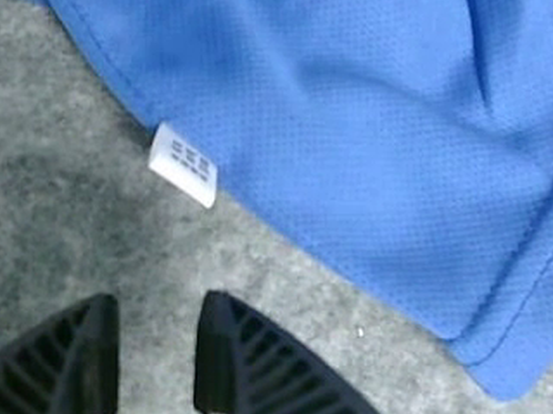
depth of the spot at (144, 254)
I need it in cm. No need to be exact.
16 centimeters

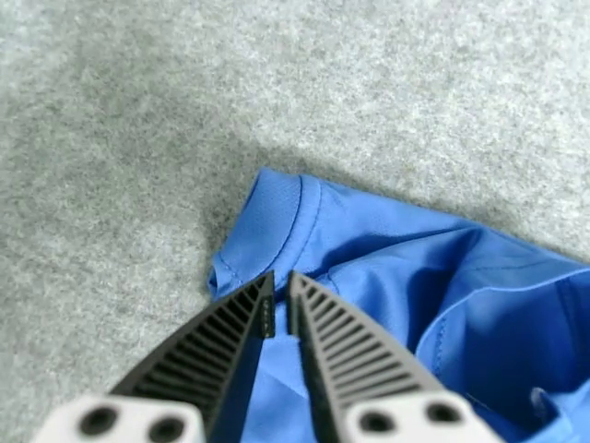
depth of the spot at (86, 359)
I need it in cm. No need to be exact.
17 centimeters

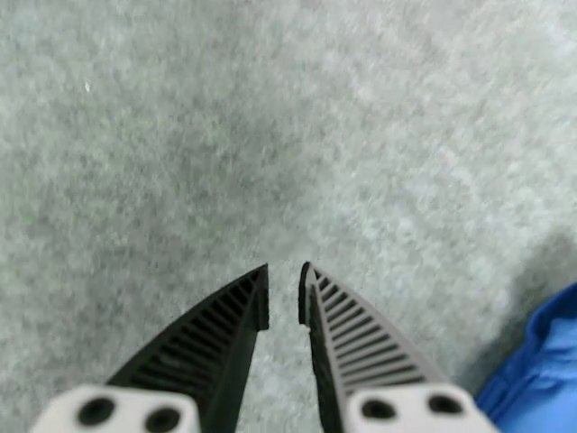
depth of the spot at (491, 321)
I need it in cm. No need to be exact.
19 centimeters

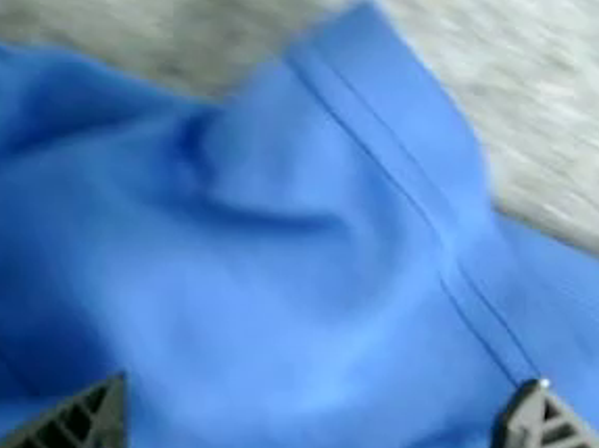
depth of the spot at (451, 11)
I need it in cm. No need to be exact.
22 centimeters

